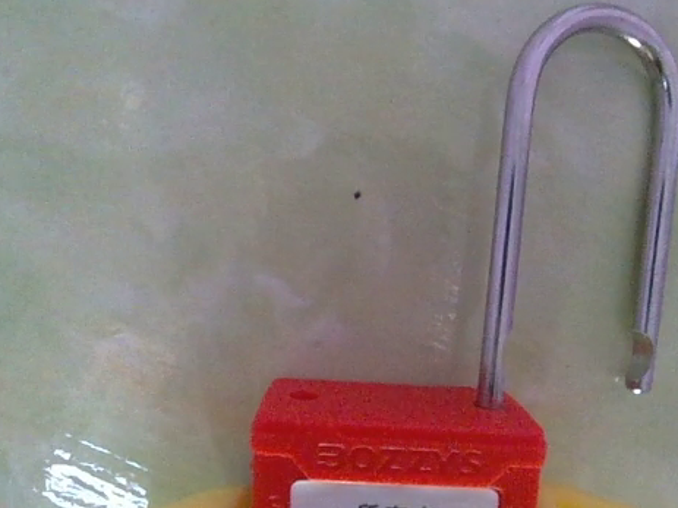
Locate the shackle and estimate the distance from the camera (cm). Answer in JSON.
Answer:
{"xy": [586, 183], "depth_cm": 8.9}

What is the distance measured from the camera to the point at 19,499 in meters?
0.094

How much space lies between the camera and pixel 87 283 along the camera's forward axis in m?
0.091

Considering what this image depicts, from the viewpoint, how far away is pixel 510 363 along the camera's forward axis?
0.091 metres

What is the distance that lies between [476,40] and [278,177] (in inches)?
1.45

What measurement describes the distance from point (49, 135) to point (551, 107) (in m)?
0.077

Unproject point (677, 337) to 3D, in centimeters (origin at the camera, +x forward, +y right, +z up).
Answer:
(9.0, 5.6, -1.4)

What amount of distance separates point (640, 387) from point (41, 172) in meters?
0.102

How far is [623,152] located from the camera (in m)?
0.088

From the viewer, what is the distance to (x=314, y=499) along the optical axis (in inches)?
2.82

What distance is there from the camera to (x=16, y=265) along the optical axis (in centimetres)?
9.1

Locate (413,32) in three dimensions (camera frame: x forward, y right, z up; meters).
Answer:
(0.087, 0.011, 0.033)

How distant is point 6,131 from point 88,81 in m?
0.015

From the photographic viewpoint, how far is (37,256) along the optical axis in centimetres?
9.1

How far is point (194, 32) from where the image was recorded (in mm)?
88
